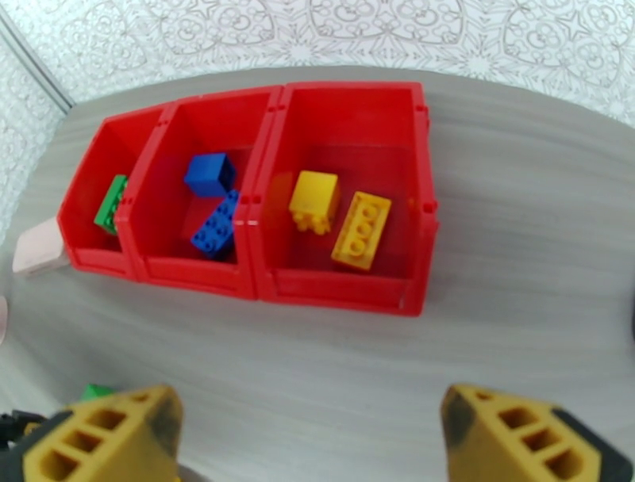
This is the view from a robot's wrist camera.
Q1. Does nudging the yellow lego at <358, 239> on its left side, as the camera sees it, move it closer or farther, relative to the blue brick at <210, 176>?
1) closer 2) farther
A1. 2

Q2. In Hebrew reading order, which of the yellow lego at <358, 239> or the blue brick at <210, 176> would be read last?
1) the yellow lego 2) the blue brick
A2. 2

